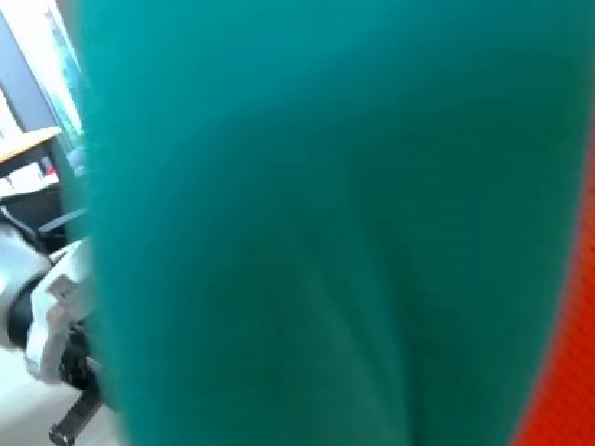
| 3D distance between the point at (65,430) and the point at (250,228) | 34.6 cm. |
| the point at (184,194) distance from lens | 5.0 cm. |
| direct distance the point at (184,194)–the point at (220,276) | 0.8 cm. |
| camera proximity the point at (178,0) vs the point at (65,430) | The point at (178,0). |
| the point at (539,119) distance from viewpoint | 5.4 cm. |
